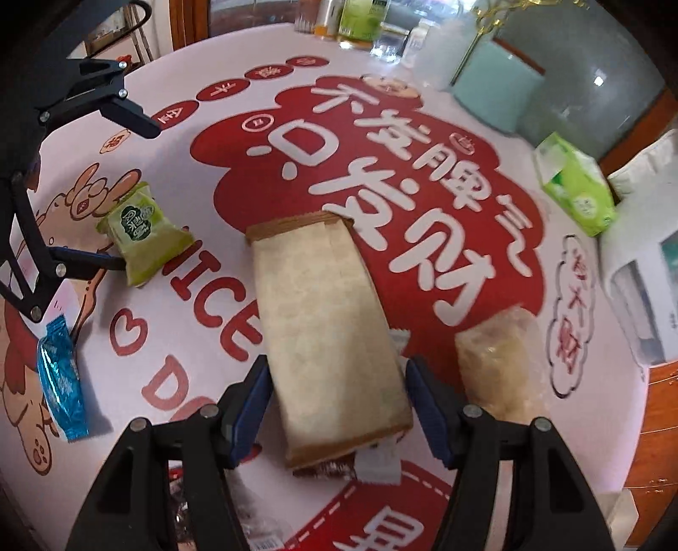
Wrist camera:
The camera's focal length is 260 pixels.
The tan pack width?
~5.4 cm
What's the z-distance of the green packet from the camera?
~11.3 cm
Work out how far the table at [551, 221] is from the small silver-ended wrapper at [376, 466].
~29.6 cm
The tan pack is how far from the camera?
~11.0 cm
